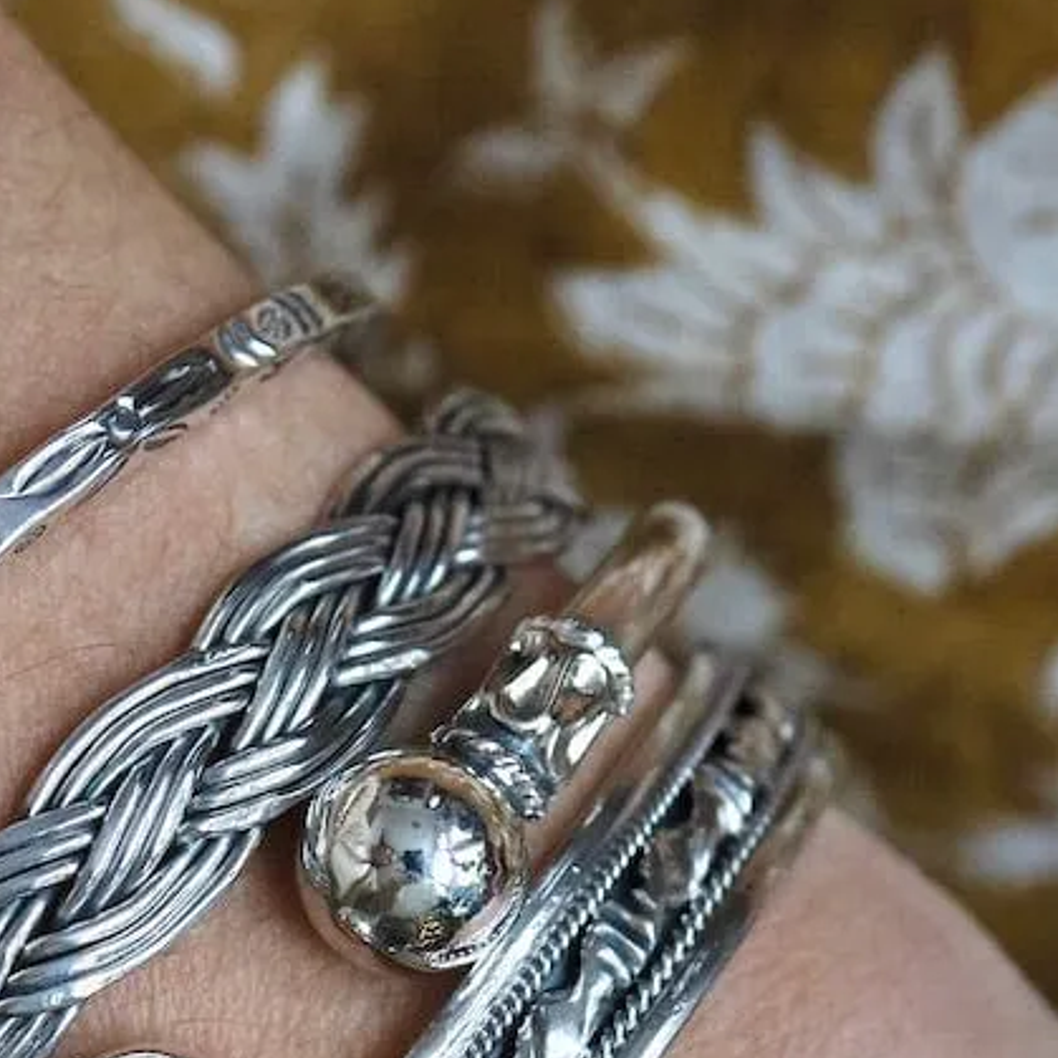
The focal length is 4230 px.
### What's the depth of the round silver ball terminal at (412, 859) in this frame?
~7.4 in

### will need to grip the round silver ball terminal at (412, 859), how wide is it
~0.4 in

